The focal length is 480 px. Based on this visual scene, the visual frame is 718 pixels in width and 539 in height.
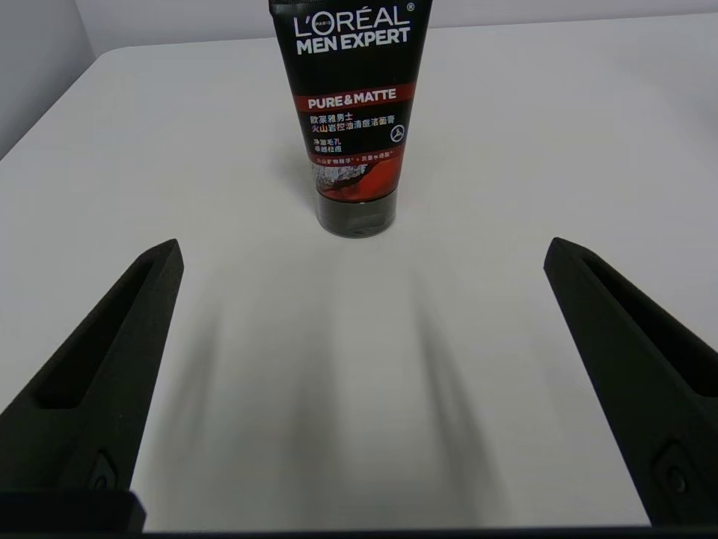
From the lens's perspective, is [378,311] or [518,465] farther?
[378,311]

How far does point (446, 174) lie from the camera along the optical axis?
339 millimetres

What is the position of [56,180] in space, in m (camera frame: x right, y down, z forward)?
(-0.226, -0.067, 0.347)

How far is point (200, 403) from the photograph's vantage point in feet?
0.67

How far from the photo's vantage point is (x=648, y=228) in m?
0.29

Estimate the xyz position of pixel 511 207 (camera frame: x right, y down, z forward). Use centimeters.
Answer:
(9.5, -3.9, 30.9)

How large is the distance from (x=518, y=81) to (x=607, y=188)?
0.18 meters

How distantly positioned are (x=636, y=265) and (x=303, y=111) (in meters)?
0.20

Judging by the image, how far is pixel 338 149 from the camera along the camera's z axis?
252mm

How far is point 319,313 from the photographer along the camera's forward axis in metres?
0.24

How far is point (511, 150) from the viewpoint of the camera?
36.4 centimetres

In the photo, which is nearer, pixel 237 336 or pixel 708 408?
pixel 708 408

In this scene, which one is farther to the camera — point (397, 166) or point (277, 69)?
point (277, 69)

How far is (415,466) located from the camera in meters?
0.18

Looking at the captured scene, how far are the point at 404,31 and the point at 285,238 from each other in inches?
5.10

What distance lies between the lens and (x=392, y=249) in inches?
11.04

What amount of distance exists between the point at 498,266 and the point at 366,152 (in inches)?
3.73

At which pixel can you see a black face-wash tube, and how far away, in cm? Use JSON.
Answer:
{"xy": [353, 113], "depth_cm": 24.2}
